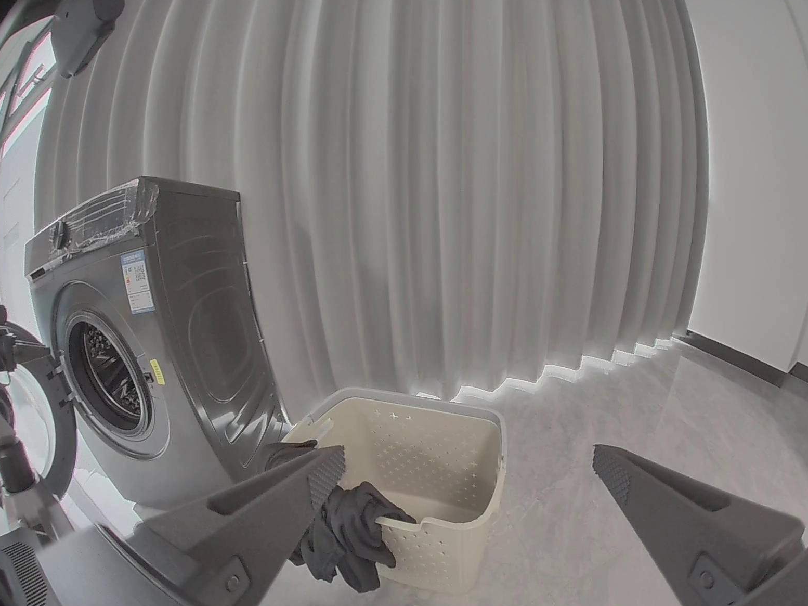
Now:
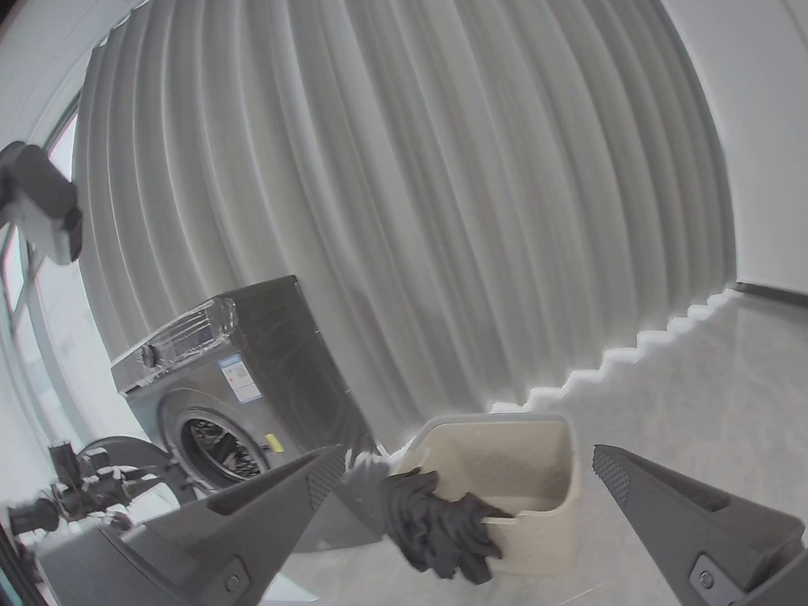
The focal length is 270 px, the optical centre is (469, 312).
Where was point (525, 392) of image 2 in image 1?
[454, 387]
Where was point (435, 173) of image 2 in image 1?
[423, 129]
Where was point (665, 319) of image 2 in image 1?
[611, 348]
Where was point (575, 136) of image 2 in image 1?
[574, 143]
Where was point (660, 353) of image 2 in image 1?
[598, 379]
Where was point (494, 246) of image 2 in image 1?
[461, 224]
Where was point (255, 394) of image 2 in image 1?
[148, 305]
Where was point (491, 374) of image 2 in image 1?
[423, 358]
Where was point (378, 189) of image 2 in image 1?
[358, 127]
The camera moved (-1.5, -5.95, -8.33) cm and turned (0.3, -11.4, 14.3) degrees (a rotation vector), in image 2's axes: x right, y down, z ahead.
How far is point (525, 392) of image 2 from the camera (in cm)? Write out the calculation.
Match in image 1: (454, 387)
Lens distortion: small
Without the rotation = (454, 387) rotated by (-0.3, 11.4, -14.3) degrees = (527, 384)
Shift in y = 384 − 392 = -8 px, too small to triangulate
Estimated depth ≈ 110.4 cm
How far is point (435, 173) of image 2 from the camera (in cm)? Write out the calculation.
Match in image 1: (423, 129)
Lens distortion: too large to triangulate
Estimated depth ≈ 85.5 cm
